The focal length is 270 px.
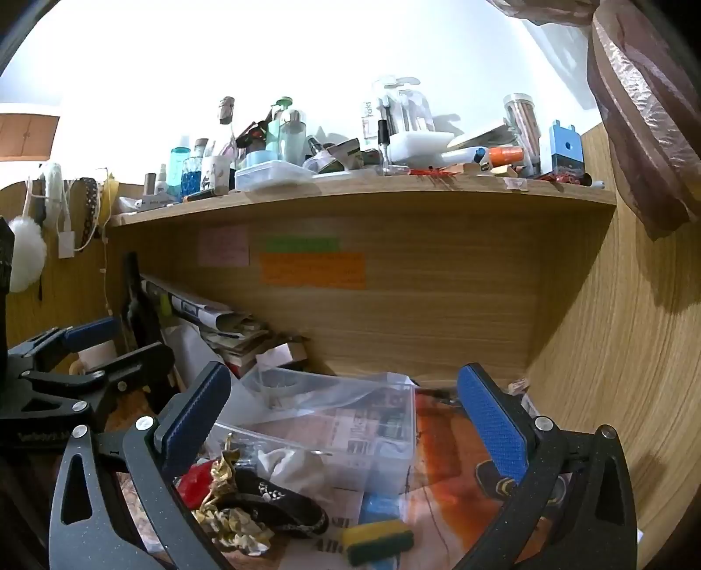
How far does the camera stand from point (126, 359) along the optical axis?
97mm

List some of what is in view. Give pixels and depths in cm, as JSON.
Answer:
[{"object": "black pouch", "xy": [281, 509], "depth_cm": 16.1}, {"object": "desk", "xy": [456, 439], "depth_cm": 33.5}]

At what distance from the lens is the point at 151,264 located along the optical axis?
0.497 meters

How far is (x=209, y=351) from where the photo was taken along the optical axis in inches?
16.79

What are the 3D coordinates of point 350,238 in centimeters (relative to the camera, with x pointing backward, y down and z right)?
(-46.3, -8.9, 1.2)

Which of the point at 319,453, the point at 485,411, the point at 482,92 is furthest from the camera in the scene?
the point at 482,92

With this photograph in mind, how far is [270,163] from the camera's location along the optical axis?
230 millimetres

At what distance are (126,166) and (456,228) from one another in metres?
0.963

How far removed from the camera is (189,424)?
0.230 ft

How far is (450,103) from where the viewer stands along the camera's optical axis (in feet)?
1.258

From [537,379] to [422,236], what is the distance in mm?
319

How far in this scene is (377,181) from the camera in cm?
22.7

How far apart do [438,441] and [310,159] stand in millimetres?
413

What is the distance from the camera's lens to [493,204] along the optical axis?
279 millimetres

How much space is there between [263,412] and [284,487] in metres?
0.219

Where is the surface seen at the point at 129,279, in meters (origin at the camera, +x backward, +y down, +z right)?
(-0.346, -0.017, -0.359)

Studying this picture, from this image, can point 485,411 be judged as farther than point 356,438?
No

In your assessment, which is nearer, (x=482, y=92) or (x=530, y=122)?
(x=530, y=122)
